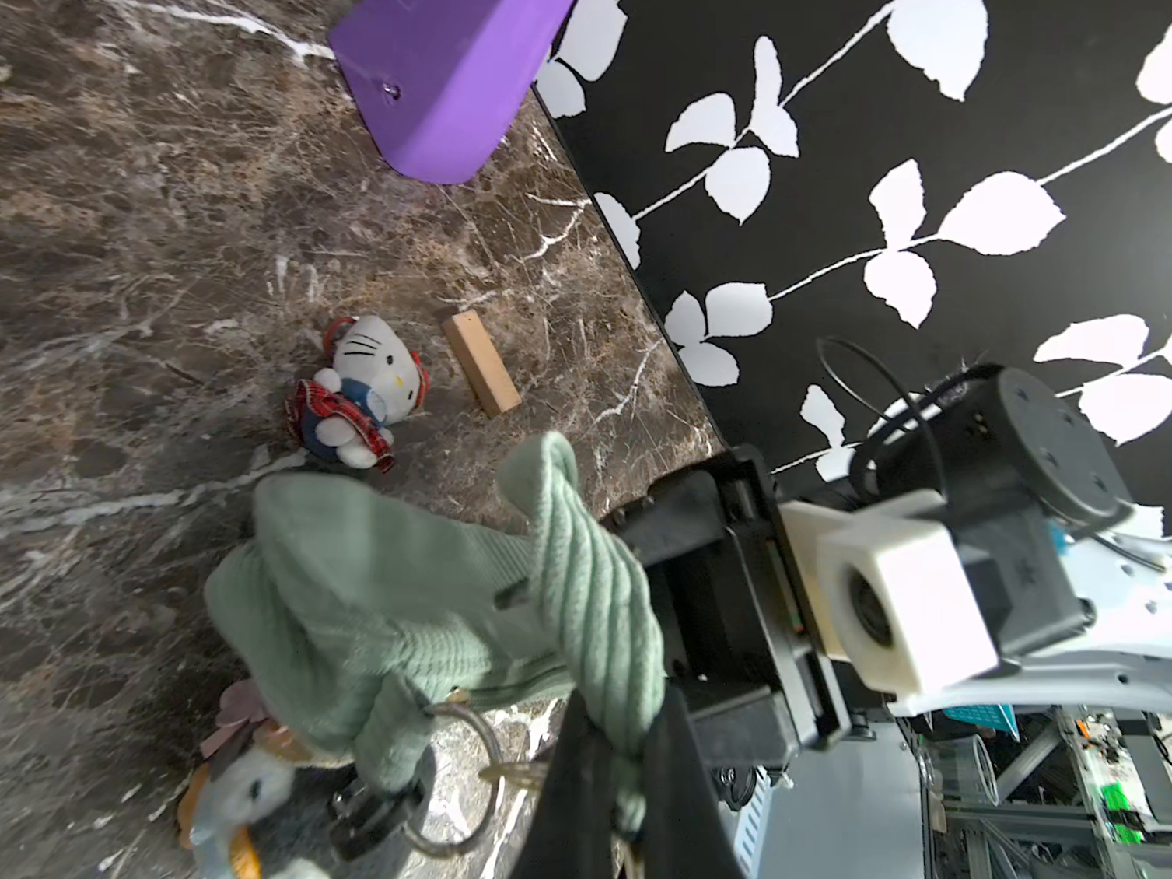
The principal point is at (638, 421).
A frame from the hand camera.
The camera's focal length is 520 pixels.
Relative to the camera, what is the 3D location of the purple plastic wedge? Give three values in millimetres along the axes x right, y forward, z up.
[-124, 349, 231]
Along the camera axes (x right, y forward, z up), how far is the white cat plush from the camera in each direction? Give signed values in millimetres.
[-144, 280, 8]
